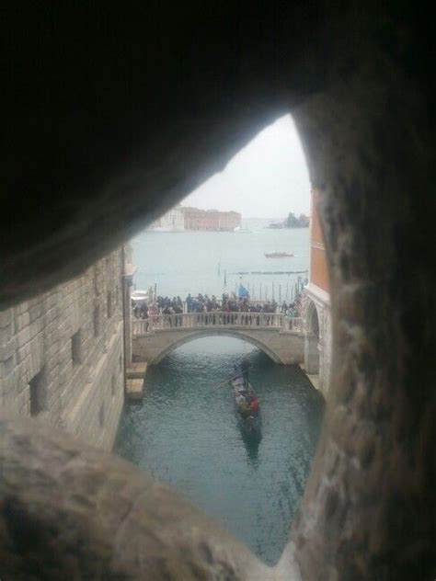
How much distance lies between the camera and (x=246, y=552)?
4.00ft

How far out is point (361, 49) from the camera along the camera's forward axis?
37.8 inches

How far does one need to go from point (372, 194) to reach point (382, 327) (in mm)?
227

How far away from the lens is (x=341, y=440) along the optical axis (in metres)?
1.15

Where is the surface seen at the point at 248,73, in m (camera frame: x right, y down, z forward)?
(0.05, -0.33, 0.93)

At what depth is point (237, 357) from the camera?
2362cm

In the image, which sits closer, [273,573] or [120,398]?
[273,573]

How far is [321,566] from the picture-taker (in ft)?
3.68

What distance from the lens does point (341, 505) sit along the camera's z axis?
3.64 ft

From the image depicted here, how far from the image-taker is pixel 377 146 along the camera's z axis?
1014 mm

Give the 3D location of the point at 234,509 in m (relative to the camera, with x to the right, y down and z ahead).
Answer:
(0.30, 4.10, 11.48)

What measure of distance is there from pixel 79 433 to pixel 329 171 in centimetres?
721

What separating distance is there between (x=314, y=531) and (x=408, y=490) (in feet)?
0.90

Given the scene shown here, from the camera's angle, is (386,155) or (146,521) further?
(146,521)

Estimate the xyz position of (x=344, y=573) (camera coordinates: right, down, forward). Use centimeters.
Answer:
(22, 49, 106)

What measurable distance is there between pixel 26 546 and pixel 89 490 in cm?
16

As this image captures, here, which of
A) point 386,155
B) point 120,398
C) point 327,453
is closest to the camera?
point 386,155

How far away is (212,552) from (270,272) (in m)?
53.3

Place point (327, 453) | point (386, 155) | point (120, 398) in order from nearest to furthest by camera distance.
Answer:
point (386, 155) < point (327, 453) < point (120, 398)

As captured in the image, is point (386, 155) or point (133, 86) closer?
point (133, 86)

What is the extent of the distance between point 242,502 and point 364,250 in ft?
37.9

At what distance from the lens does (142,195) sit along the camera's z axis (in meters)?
1.13

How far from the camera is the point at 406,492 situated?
978 mm
